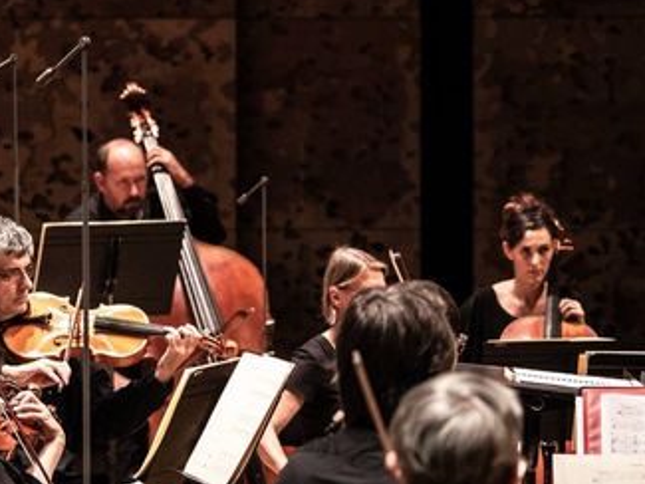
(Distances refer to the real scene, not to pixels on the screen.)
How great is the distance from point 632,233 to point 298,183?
1.38 m

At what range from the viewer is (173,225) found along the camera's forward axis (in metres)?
9.24

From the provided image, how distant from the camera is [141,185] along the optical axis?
10906 mm

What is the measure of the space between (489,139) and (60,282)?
4.10m

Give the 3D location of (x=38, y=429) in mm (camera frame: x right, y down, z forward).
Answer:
(-655, 433, 7255)

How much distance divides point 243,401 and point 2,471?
1042 millimetres

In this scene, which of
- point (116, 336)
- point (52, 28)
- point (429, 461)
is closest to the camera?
point (429, 461)

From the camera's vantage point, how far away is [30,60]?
12359mm

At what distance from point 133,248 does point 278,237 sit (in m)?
3.61

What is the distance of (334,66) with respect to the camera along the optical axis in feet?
42.3

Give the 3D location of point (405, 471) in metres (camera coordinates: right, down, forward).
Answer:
(0.11, 0.30, 4.12)

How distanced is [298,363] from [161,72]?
12.9 ft

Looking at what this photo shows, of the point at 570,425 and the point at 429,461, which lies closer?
the point at 429,461

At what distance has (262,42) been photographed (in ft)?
42.3

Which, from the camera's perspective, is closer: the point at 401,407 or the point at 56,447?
the point at 401,407

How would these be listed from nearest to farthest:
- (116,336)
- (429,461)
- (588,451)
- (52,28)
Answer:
(429,461)
(588,451)
(116,336)
(52,28)

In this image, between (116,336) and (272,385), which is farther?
(116,336)

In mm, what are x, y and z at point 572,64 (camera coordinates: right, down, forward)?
(1028, -730, 12941)

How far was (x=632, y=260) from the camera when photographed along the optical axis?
12.9 metres

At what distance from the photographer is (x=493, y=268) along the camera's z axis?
12643mm

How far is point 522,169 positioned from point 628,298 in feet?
2.23

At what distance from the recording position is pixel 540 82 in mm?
12926

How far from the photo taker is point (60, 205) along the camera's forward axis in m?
12.5
